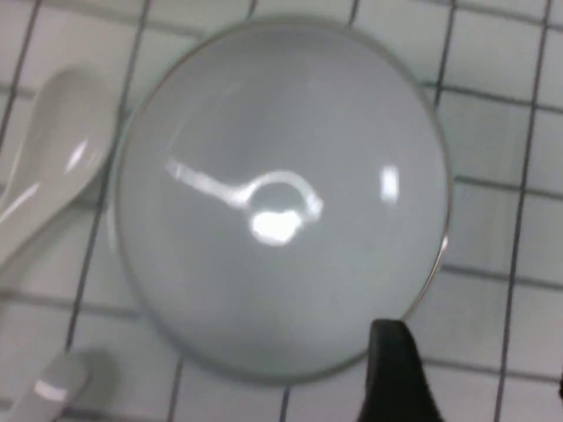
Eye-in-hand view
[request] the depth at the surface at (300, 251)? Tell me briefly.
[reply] The surface at (300, 251) sits 23 centimeters from the camera.
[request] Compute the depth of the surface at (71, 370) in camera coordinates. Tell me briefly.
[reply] Along the camera's viewing axis, the surface at (71, 370) is 22 centimeters out.
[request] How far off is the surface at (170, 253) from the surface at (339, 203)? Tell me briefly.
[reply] Taking depth into account, the surface at (339, 203) and the surface at (170, 253) are 8 centimeters apart.
